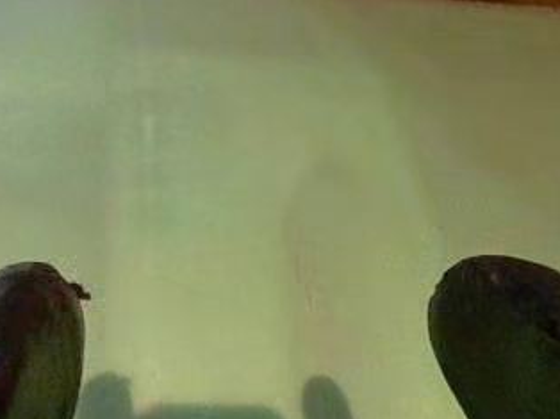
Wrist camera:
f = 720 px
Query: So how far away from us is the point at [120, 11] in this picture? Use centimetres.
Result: 32.8 centimetres
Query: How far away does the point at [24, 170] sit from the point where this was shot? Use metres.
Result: 0.249 metres
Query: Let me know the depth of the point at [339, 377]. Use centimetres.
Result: 22.0 centimetres
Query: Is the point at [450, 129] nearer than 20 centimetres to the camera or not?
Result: no
